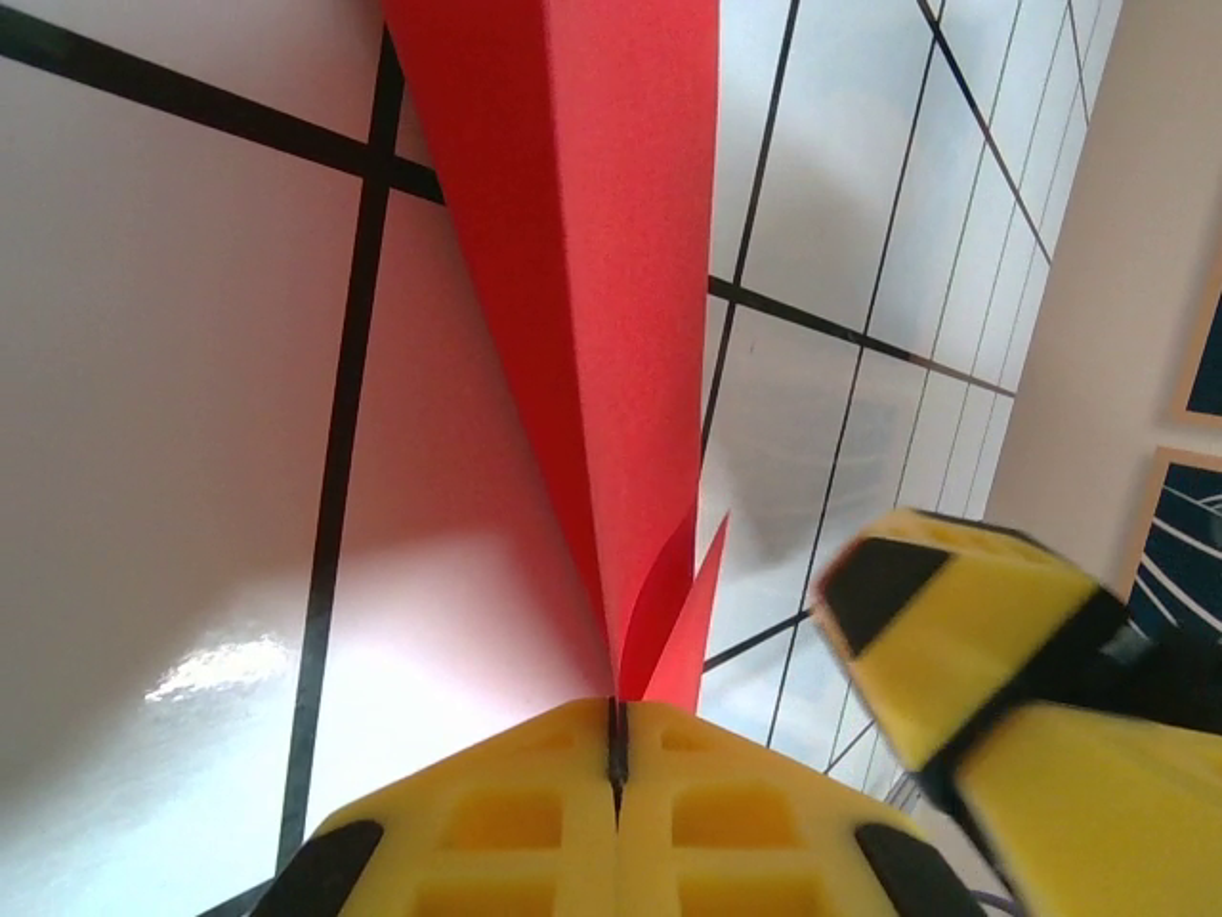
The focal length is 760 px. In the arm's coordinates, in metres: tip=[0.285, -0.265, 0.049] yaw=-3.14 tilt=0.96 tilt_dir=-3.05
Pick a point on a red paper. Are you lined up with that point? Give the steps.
Red paper: at (566, 113)
Spot straight below the gripper: (402, 629)
Offset right in the image ≈ 0.027 m
Offset up in the image ≈ 0.072 m
Image right, in the arm's axes = (cos(yaw), sin(yaw)) = (cos(-3.14), sin(-3.14)) = (-1.000, -0.002)
Image up, in the arm's axes = (-sin(yaw), cos(yaw)) = (0.002, -1.000)
Move = offset right * image right + offset up * image up = 0.027 * (-1.000, -0.002) + 0.072 * (0.002, -1.000) = (-0.027, -0.072) m
Target = tip + move = (0.285, -0.265) + (-0.027, -0.072) = (0.258, -0.337) m
Length of the move = sqrt((-0.027)^2 + (-0.072)^2) = 0.077 m
Lined up (within 0.02 m)? 0.077 >= 0.02, so no
